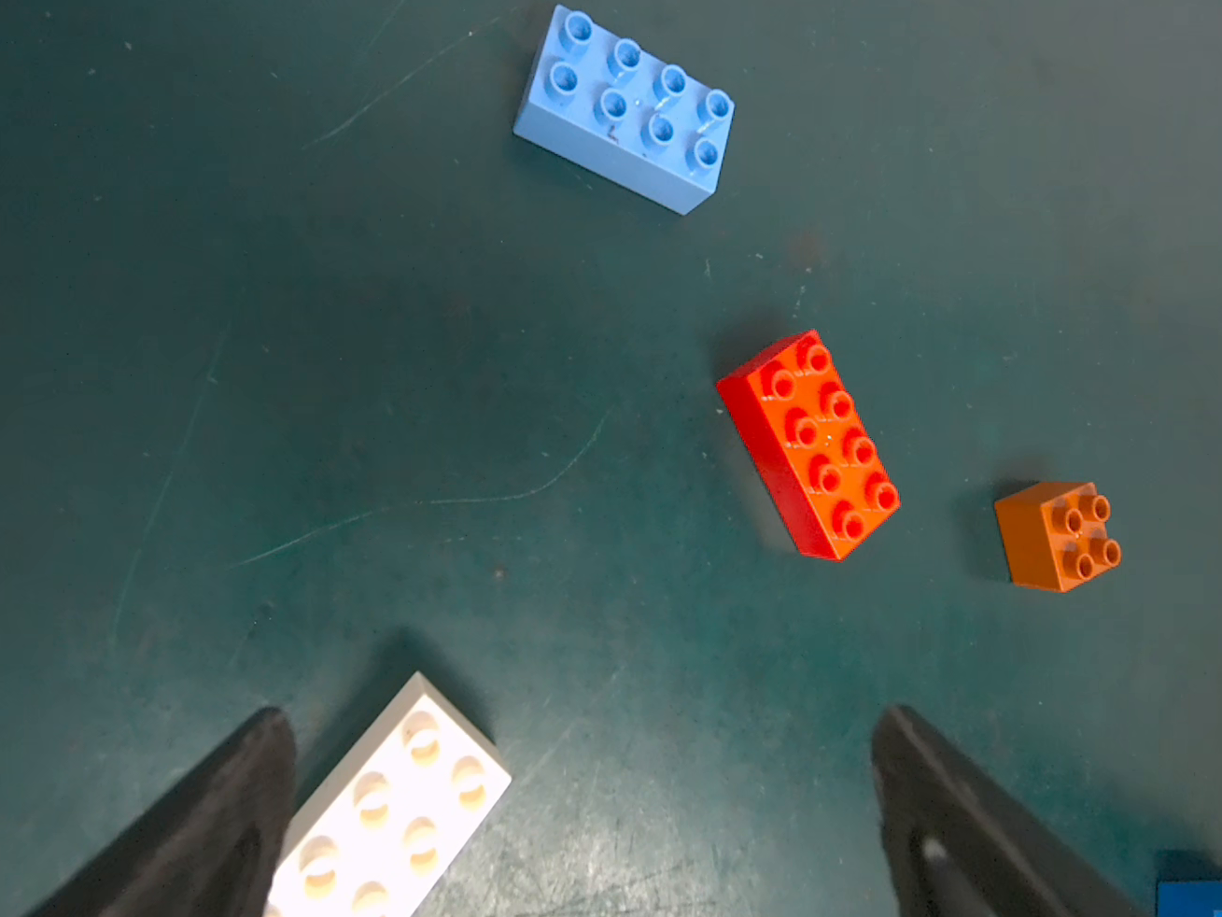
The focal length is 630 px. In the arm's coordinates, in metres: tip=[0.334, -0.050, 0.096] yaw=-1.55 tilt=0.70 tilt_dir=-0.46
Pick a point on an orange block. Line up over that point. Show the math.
Orange block: at (1060, 547)
Spot straight below the gripper: (476, 642)
Gap right in the picture ~ 0.209 m
Gap up in the picture ~ 0.019 m
Picture right, in the arm's axes = (cos(yaw), sin(yaw)) = (cos(-1.55), sin(-1.55)) = (0.021, -1.000)
Picture up, in the arm's axes = (-sin(yaw), cos(yaw)) = (1.000, 0.021)
Move = gap right * picture right + gap up * picture up = 0.209 * (0.021, -1.000) + 0.019 * (1.000, 0.021) = (0.023, -0.209) m
Target = tip + move = (0.334, -0.050) + (0.023, -0.209) = (0.357, -0.259) m
Length of the move = sqrt(0.023**2 + (-0.209)**2) = 0.210 m
Lined up before moving (within 0.02 m)? 0.210 >= 0.02, so no
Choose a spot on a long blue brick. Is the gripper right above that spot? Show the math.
Long blue brick: at (619, 111)
Spot straight below the gripper: (476, 642)
Gap right in the picture ~ 0.035 m
Gap up in the picture ~ 0.141 m
Picture right, in the arm's axes = (cos(yaw), sin(yaw)) = (cos(-1.55), sin(-1.55)) = (0.021, -1.000)
Picture up, in the arm's axes = (-sin(yaw), cos(yaw)) = (1.000, 0.021)
Move = gap right * picture right + gap up * picture up = 0.035 * (0.021, -1.000) + 0.141 * (1.000, 0.021) = (0.142, -0.032) m
Target = tip + move = (0.334, -0.050) + (0.142, -0.032) = (0.476, -0.082) m
Length of the move = sqrt(0.142**2 + (-0.032)**2) = 0.146 m
Lined up (within 0.02 m)? 0.146 >= 0.02, so no
